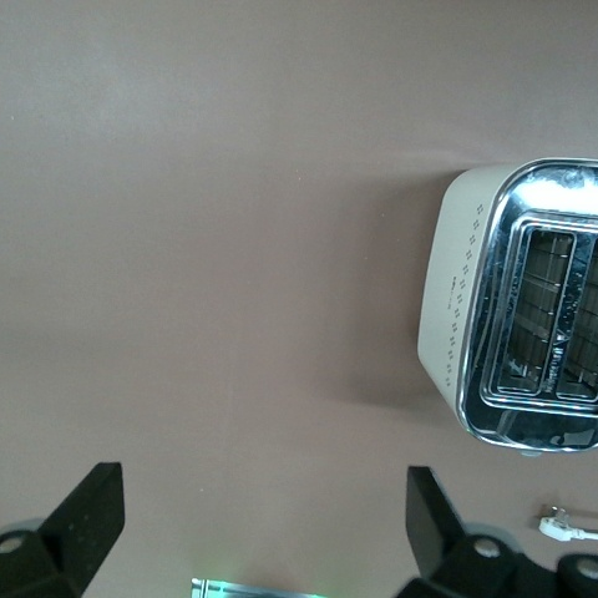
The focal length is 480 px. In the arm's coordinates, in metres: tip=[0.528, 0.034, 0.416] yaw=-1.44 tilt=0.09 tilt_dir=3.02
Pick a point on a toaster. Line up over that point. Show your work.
Toaster: pixel (553, 249)
Going straight down, the gripper lands at: (295, 281)
Error right in the image ≈ 0.227 m
Error up in the image ≈ 0.051 m
Image right, in the arm's axes = (cos(yaw), sin(yaw)) = (cos(-1.44), sin(-1.44)) = (0.130, -0.991)
Image up, in the arm's axes = (-sin(yaw), cos(yaw)) = (0.991, 0.130)
Move = error right · image right + error up · image up = 0.227 · (0.130, -0.991) + 0.051 · (0.991, 0.130) = (0.080, -0.218) m
Target = tip + move = (0.528, 0.034) + (0.080, -0.218) = (0.608, -0.184) m
Distance to move = √(0.080² + (-0.218)²) = 0.232 m
Lined up before the move (within 0.02 m)? 0.232 ≥ 0.02, so no
